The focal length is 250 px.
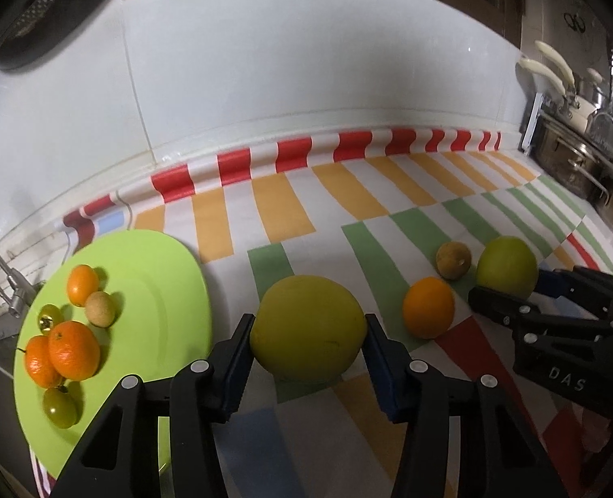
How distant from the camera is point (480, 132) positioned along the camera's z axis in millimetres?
323

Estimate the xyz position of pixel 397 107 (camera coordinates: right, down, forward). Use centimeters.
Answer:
(12.3, -19.2, 28.3)

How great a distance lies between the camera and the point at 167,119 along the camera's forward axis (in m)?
0.20

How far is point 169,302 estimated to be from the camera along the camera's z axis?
142mm

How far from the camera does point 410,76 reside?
25.2 centimetres

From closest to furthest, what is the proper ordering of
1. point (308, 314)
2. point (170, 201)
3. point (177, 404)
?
point (177, 404), point (308, 314), point (170, 201)

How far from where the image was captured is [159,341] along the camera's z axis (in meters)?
0.13

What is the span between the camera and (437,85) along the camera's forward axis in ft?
0.88

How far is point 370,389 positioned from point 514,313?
0.09m

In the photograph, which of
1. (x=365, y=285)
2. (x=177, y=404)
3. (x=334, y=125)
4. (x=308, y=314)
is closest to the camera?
(x=177, y=404)

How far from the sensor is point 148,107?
0.18 metres

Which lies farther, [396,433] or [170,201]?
[170,201]

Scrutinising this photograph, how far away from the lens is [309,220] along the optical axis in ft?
0.69

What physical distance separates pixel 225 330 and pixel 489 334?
0.576ft

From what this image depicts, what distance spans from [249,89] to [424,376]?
0.27 m

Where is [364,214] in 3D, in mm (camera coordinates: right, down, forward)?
(51, -31, 217)

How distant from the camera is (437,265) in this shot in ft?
0.57

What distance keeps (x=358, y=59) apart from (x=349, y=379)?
0.31m

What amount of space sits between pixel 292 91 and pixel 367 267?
7.98 inches

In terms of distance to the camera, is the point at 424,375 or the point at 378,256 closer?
the point at 424,375

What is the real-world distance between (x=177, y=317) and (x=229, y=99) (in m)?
0.21

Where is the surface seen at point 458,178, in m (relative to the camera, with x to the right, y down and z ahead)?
(0.196, -0.093, 0.269)

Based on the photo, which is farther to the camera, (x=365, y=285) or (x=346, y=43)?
(x=346, y=43)
